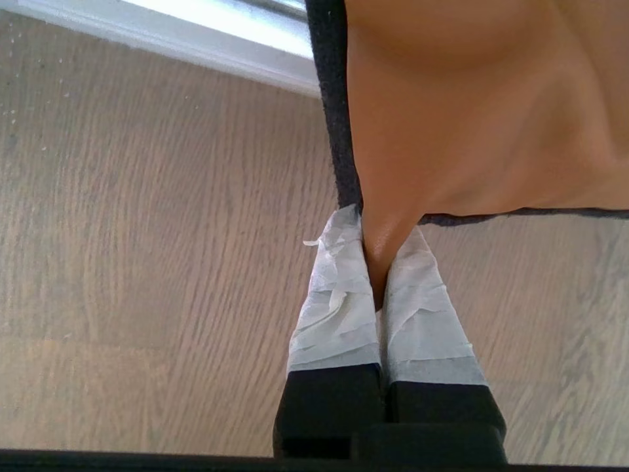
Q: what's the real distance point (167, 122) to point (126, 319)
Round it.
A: Approximately 6 in
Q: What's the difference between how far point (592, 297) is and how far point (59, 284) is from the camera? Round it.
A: Approximately 4 in
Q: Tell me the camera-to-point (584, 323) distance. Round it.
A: Approximately 17 in
